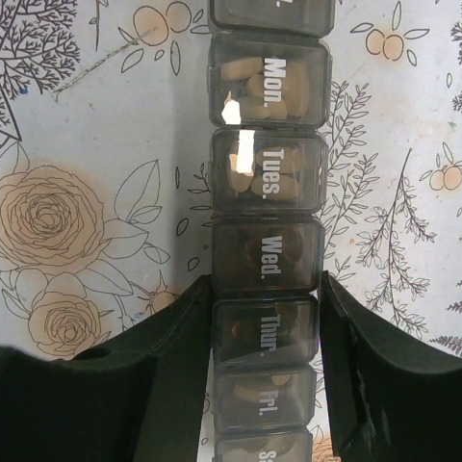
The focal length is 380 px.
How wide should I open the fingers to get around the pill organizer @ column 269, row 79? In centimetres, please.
3.9

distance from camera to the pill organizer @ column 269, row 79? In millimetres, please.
118

